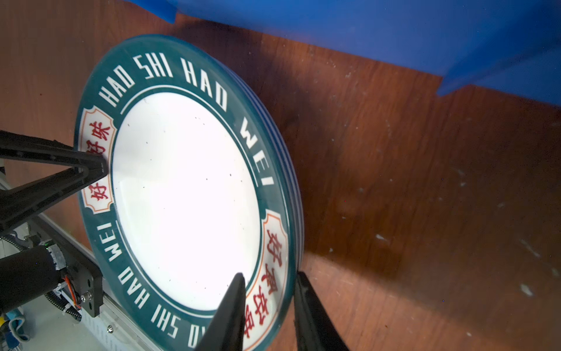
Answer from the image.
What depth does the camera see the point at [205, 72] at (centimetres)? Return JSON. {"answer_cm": 9.6}
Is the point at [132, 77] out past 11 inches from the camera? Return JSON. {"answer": false}
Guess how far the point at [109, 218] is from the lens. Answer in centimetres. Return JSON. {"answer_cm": 17.5}
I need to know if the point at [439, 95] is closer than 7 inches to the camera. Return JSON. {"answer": true}
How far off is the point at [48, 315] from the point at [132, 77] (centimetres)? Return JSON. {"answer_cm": 52.9}
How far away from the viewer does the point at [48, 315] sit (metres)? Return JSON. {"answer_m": 0.379}
